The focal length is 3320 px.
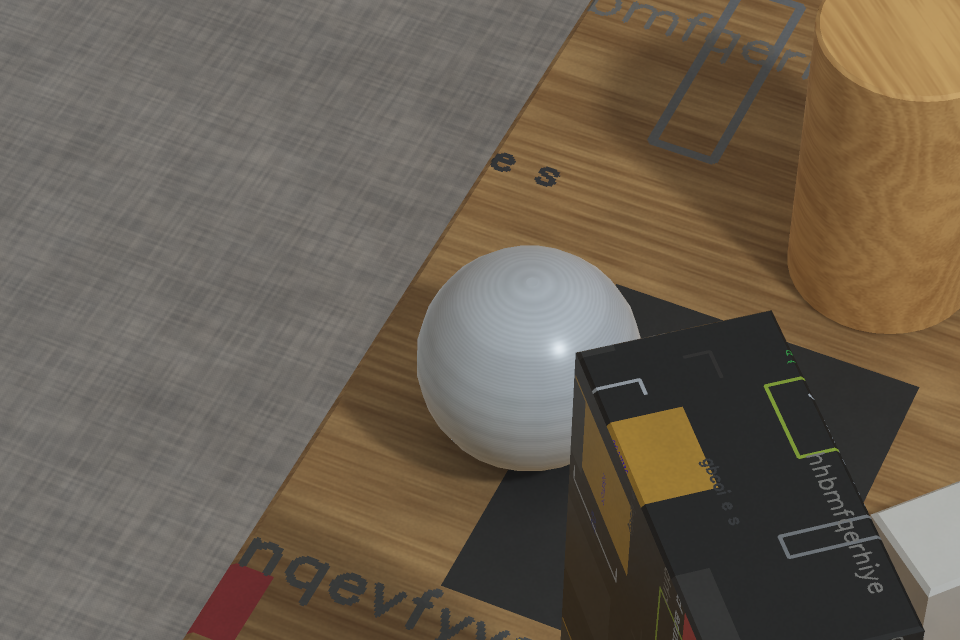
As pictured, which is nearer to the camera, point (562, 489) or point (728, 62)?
point (562, 489)

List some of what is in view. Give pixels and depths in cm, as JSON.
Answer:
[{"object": "ball", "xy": [516, 352], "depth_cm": 80.6}]

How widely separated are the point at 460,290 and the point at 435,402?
2.9 centimetres

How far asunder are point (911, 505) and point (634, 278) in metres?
0.121

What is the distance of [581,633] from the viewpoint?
702 mm

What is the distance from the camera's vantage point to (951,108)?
2.680 feet

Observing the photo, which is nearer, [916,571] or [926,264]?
[916,571]

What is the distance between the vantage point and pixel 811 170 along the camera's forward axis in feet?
2.802

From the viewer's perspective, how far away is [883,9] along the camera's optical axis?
2.736 ft

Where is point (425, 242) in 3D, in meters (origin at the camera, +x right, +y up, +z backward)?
(-0.032, 0.045, -1.925)

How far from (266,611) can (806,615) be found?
9.24 inches

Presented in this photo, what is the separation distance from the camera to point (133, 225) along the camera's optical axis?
1.931 metres

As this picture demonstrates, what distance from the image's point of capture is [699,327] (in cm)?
65.7

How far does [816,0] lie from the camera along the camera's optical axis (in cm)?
96.5

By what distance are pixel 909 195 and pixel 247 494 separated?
3.271 feet

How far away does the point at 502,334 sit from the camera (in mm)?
807

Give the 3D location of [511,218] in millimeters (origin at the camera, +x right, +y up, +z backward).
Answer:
(9, 28, -905)

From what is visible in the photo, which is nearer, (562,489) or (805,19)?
(562,489)
